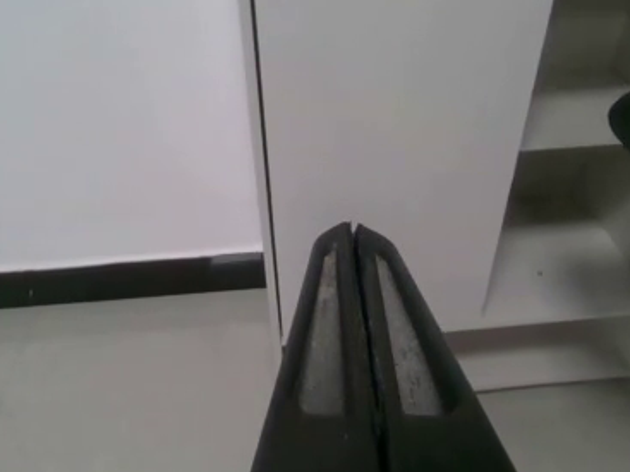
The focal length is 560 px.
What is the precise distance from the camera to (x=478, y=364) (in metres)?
0.618

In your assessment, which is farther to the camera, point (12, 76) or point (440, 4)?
point (12, 76)

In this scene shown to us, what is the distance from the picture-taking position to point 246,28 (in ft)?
1.165

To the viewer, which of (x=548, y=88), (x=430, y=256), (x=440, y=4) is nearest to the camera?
(x=440, y=4)

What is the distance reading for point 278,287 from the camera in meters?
0.477

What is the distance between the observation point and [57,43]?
0.551 m

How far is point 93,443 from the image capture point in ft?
1.847

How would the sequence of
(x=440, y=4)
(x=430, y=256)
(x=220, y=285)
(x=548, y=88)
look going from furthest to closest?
(x=220, y=285)
(x=548, y=88)
(x=430, y=256)
(x=440, y=4)

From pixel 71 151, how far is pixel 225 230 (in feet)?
0.633

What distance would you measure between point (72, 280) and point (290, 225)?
1.211 feet

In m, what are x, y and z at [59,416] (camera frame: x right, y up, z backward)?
(-0.278, -0.195, -0.587)

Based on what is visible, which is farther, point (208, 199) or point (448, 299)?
point (208, 199)

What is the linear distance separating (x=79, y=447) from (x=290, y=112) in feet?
1.364

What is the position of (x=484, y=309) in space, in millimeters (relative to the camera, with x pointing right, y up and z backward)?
(168, -74, -553)

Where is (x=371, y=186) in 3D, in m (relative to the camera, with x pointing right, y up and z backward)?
(0.043, 0.038, -0.433)

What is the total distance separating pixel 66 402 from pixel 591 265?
59.2 cm

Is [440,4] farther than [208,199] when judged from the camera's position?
No

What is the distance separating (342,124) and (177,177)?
11.58 inches

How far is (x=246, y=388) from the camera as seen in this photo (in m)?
0.612

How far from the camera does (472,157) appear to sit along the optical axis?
430mm

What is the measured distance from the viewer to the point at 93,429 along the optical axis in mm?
575

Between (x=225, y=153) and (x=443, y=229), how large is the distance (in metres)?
0.276

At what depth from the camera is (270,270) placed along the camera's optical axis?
0.465m
